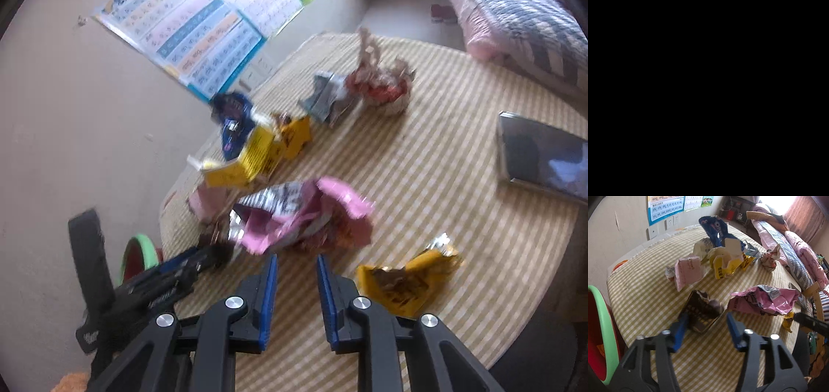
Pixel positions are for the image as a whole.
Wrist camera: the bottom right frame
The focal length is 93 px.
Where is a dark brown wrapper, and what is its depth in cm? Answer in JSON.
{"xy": [702, 310], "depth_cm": 11.5}
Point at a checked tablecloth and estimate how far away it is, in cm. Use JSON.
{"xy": [648, 292], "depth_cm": 14.3}
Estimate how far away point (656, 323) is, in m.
0.123
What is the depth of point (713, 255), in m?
0.138
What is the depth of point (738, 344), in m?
0.066
